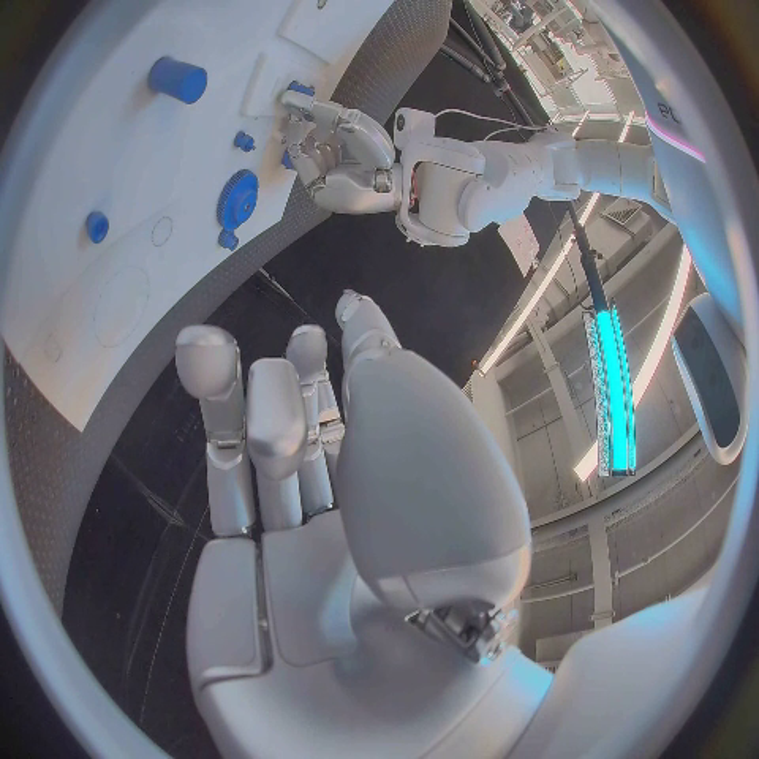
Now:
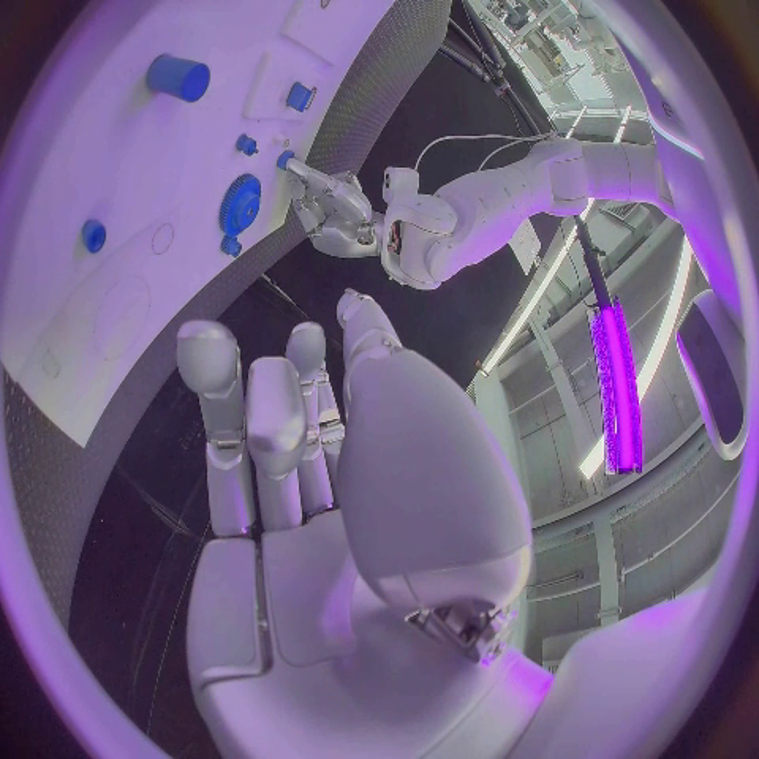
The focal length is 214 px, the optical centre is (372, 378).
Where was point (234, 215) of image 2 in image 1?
[232, 210]
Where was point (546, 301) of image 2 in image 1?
[544, 303]
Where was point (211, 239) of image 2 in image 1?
[208, 232]
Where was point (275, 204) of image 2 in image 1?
[273, 200]
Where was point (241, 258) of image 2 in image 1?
[238, 252]
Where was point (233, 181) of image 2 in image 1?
[230, 176]
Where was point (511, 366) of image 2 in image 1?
[508, 367]
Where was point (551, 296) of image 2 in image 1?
[549, 299]
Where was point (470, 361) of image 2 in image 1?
[467, 361]
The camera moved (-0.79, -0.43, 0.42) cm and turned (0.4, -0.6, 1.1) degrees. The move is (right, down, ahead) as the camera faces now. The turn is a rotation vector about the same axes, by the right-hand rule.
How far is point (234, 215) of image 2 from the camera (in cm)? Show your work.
Match in image 1: (232, 210)
Lens distortion: too large to triangulate
Depth ≈ 17.7 cm
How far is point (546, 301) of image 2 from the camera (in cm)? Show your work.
Match in image 1: (544, 303)
Lens distortion: too large to triangulate
Depth ≈ 249.8 cm
